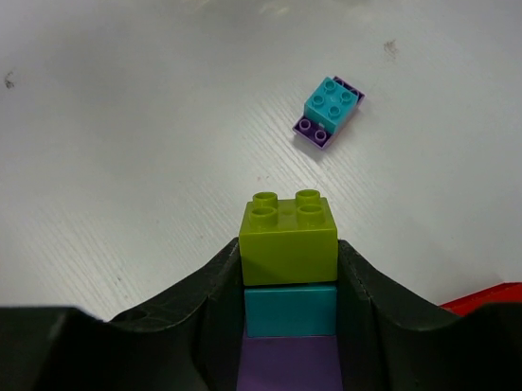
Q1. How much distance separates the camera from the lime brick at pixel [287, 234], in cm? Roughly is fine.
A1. ~12 cm

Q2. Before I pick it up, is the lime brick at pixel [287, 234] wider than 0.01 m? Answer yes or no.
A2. yes

